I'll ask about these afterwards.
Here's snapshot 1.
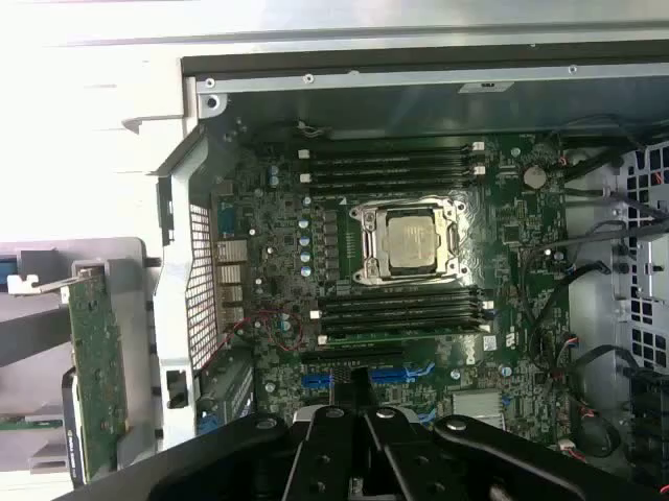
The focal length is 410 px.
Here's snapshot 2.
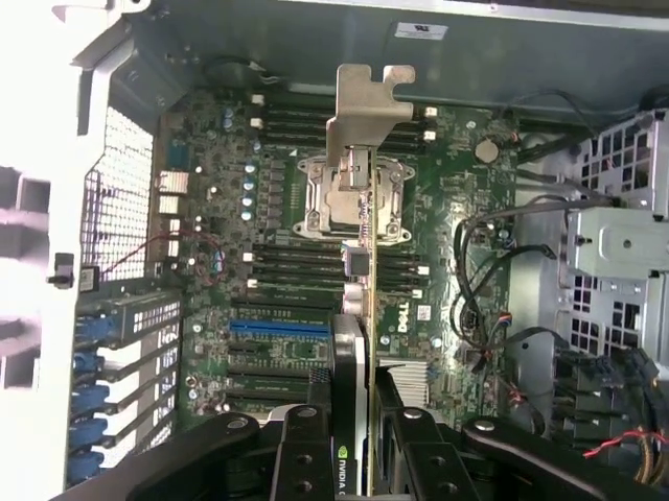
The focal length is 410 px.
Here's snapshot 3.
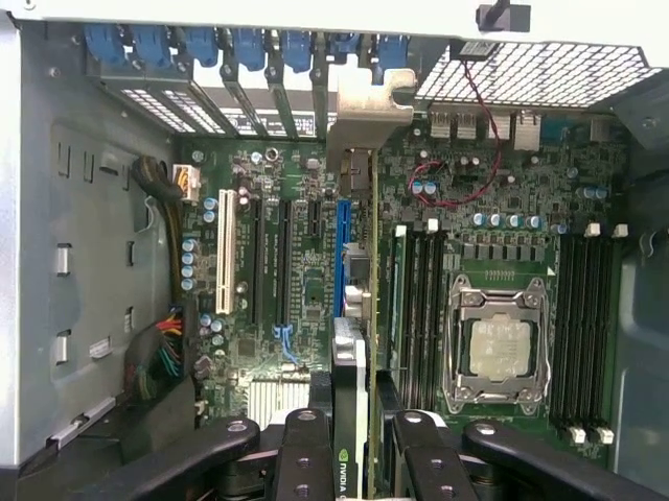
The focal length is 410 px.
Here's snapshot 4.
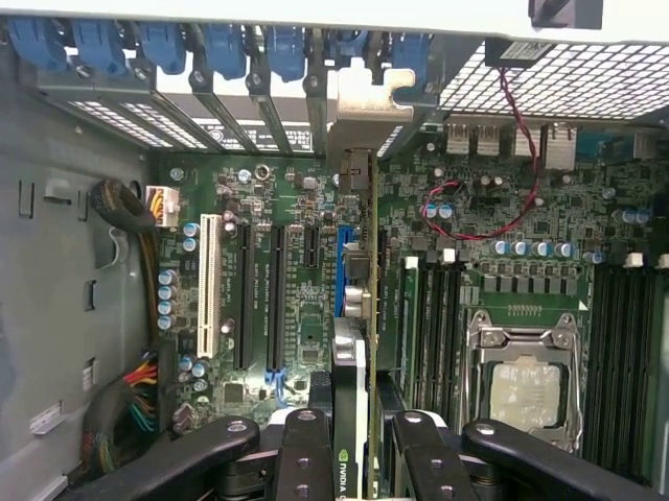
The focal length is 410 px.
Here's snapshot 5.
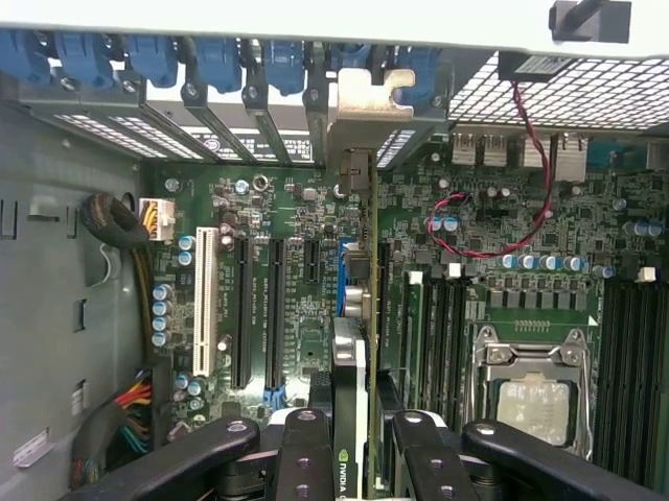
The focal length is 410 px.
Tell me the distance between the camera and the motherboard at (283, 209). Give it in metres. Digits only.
0.246

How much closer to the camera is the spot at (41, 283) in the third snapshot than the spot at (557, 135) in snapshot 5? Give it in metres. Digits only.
0.054

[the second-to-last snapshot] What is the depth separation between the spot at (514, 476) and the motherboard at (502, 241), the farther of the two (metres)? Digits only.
0.162

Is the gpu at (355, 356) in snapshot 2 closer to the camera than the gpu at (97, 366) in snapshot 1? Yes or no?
yes

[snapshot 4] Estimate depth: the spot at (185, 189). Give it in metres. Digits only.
0.254

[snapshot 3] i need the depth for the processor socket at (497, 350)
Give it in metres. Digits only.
0.295

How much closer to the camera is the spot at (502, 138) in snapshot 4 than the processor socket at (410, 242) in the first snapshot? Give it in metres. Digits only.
0.114

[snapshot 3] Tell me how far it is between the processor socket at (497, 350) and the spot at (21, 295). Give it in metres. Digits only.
0.280

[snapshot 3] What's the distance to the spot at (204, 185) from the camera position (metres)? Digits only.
0.293

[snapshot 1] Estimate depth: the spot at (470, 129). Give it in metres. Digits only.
0.344

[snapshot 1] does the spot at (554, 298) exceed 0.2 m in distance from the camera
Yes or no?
yes

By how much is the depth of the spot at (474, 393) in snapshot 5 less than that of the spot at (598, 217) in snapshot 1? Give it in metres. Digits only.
0.129

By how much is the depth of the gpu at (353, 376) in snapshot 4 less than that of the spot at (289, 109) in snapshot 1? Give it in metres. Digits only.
0.126

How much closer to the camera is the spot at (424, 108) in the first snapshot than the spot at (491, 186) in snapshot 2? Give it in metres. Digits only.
0.086

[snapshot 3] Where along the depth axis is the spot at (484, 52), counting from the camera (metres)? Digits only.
0.161

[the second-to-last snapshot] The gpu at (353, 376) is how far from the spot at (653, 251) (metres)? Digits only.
0.238

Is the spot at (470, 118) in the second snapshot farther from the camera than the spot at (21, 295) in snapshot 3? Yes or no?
yes

